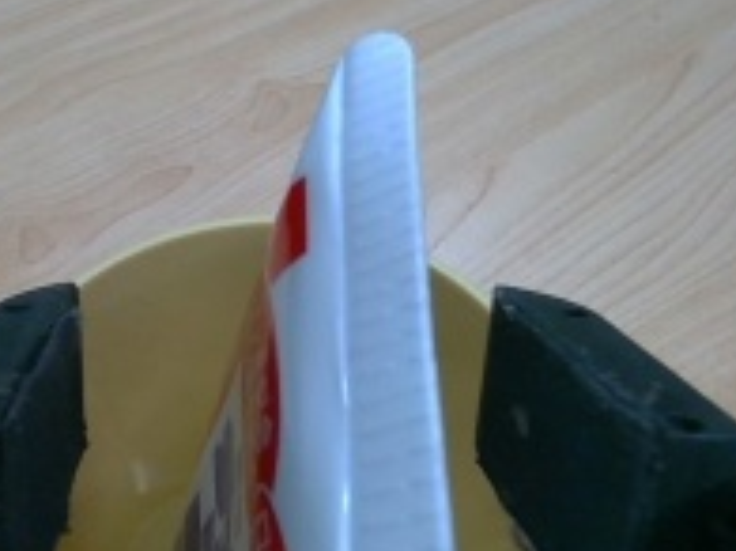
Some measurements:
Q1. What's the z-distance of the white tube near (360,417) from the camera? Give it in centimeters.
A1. 5.0cm.

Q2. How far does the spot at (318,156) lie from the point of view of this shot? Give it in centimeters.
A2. 5.4cm.

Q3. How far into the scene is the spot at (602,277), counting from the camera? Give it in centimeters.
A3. 27.4cm.

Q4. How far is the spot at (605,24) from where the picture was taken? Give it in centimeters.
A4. 35.4cm.

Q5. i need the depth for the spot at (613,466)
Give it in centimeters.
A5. 7.9cm.

